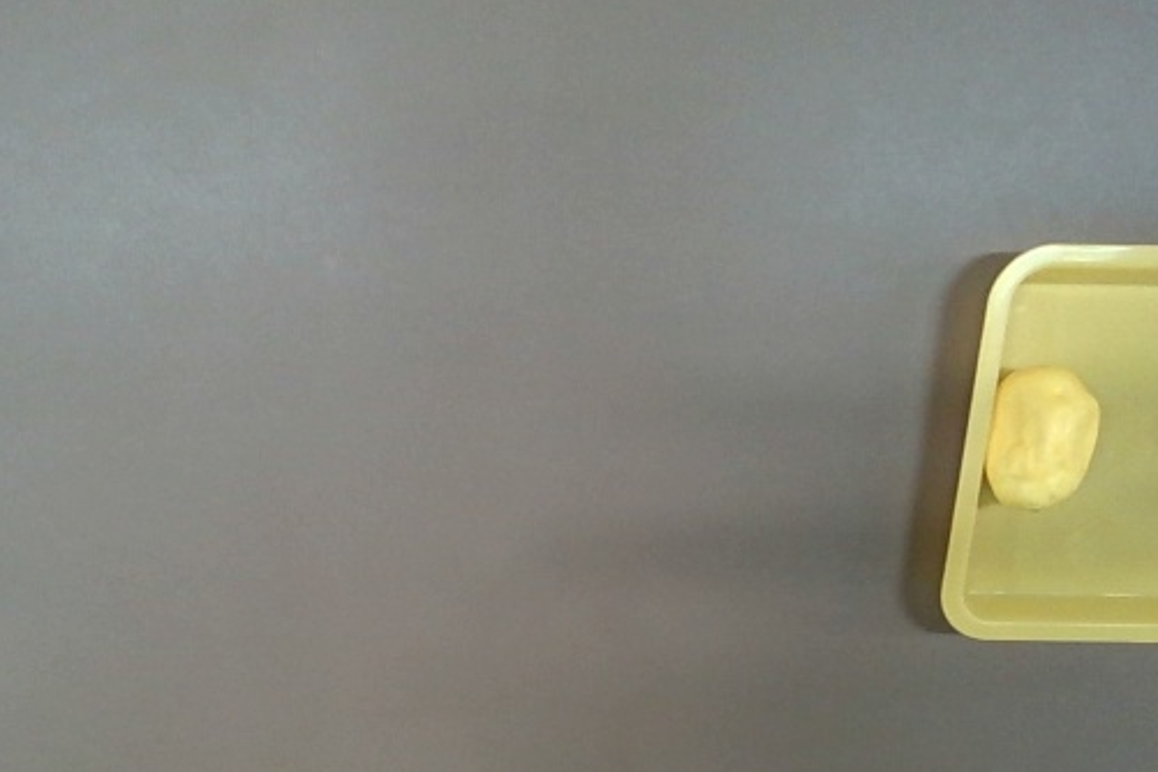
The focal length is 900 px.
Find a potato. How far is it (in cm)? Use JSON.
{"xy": [1043, 431], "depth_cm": 56.8}
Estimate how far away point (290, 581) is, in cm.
64.7
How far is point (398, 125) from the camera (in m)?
0.567
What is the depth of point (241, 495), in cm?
63.3
